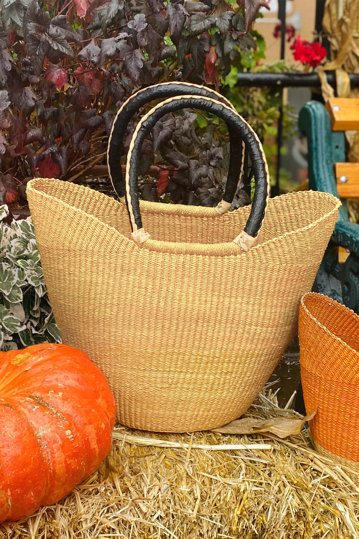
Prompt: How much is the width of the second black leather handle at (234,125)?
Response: 20.6 cm

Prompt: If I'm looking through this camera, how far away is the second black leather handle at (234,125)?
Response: 108.0 cm

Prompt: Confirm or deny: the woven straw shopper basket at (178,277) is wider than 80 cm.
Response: Nope

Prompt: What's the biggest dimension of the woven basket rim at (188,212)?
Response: 50.7 cm

